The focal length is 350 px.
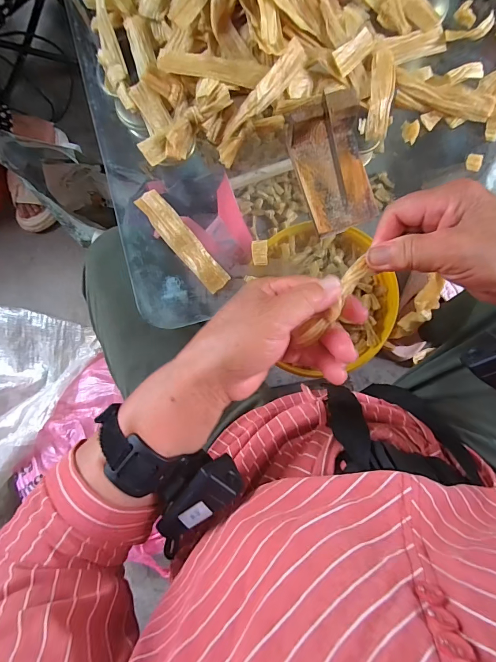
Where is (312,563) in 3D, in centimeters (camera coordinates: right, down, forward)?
(3.3, 11.8, 17.8)

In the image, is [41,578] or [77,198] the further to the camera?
[77,198]

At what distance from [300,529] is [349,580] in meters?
0.04

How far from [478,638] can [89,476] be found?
0.23 metres

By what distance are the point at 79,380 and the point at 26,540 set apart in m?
0.55

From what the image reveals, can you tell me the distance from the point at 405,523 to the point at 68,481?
0.22 meters

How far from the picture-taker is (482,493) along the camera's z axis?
0.808 feet

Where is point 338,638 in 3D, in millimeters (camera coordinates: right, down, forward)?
(37, 126, 143)

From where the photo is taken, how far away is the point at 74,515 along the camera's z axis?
0.755 ft

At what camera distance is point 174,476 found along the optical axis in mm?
249

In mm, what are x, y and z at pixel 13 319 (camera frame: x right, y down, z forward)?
(-544, -27, 814)

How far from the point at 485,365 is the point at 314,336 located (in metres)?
0.12

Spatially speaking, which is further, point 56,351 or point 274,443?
point 56,351

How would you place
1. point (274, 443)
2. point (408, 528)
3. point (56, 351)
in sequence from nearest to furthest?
point (408, 528), point (274, 443), point (56, 351)

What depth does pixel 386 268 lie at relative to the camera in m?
0.24

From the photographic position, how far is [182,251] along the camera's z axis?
0.36 meters

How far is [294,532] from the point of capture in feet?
0.65

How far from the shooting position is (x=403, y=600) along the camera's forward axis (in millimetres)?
162

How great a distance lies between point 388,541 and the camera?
200 mm

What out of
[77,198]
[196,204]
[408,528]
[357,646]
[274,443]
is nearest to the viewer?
[357,646]

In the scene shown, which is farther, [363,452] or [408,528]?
[363,452]

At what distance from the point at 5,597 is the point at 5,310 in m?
0.76

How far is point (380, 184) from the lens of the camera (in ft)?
2.53
